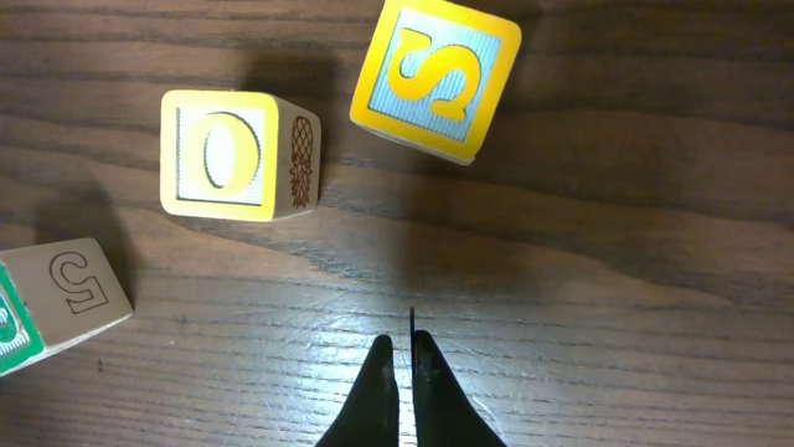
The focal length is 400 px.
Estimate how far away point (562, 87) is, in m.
0.11
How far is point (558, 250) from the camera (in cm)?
11.4
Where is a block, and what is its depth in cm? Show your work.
Pixel: (238, 135)
Opposite edges: (161, 153), (319, 158)
Span in the image = sqrt((319 - 161)**2 + (158 - 153)**2) = 158 px
True span ~ 3.9 cm
Depth = focal length * true span / span in the image = 400 * 3.9 / 158 = 9.9 cm
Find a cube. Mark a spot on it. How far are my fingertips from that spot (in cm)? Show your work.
Where the fingertips would meet: at (392, 369), depth ~ 9.5 cm
Cube: at (442, 51), depth ~ 8.4 cm
Forward = object depth - fingertip depth = 8.4 - 9.5 = -1.1 cm
Right of the fingertips ~ 1.0 cm
Down from the fingertips ~ -7.0 cm
Straight-line distance = sqrt(forward**2 + right**2 + down**2) = sqrt((-1.1)**2 + 1.0**2 + (-7.0)**2) = 7.2 cm
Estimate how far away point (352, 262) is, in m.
0.12
